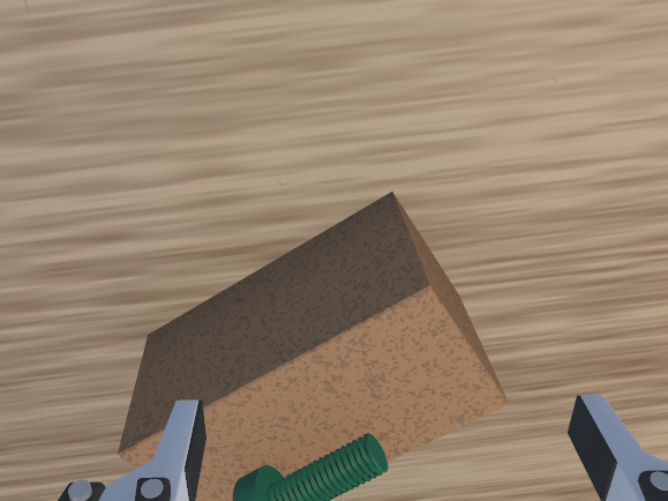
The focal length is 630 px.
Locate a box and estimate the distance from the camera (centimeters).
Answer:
(316, 359), 23.2 centimeters

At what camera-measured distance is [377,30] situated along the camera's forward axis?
0.814 feet

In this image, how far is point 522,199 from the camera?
29.4 cm

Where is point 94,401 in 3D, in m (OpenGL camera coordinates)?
(-0.128, -0.080, -0.333)

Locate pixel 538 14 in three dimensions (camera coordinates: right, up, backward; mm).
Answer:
(81, 94, -251)

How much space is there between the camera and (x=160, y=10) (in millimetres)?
236

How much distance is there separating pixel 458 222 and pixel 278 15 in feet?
0.408

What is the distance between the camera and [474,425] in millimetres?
369

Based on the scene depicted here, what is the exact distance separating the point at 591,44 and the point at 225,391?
202 mm

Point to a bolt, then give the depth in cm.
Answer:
(300, 492), 23.8 cm

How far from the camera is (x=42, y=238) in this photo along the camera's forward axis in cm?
28.1

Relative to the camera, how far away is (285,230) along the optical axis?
0.291 m

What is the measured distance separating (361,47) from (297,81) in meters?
0.029

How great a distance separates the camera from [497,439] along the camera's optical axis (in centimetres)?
37.7

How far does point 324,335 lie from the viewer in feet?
0.762

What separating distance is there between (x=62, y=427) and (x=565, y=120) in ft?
0.983
